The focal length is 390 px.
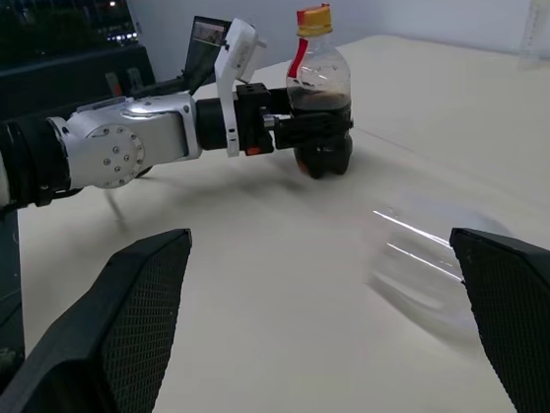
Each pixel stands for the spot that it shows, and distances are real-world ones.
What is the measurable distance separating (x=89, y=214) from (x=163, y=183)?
3.18 inches

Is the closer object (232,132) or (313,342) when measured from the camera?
(313,342)

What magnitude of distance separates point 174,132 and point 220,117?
0.042 m

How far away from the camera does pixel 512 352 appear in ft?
0.250

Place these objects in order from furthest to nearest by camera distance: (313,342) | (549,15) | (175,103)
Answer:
(549,15) > (175,103) > (313,342)

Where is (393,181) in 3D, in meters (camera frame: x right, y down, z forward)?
(0.116, -0.024, 0.379)

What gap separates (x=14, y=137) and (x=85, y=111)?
0.056m

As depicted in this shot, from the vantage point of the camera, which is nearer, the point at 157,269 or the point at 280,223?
the point at 157,269

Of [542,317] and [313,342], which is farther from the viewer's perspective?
[313,342]

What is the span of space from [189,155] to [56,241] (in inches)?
5.86

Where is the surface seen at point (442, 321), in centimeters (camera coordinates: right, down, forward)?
(10.6, 7.3, 24.5)

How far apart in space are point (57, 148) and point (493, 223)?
35.1 cm

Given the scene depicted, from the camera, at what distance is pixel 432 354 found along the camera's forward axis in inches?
8.99

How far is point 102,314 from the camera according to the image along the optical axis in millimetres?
62

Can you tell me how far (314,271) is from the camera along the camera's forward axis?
0.295m

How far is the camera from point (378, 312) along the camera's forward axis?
258 millimetres

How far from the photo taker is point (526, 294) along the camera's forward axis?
71 millimetres

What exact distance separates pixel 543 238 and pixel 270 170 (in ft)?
0.841

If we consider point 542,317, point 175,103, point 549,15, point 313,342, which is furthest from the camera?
point 549,15

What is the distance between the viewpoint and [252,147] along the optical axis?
14.75 inches

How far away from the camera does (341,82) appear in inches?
14.33

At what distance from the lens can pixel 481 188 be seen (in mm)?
350

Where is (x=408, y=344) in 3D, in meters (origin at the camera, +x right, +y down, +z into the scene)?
(0.081, 0.084, 0.236)
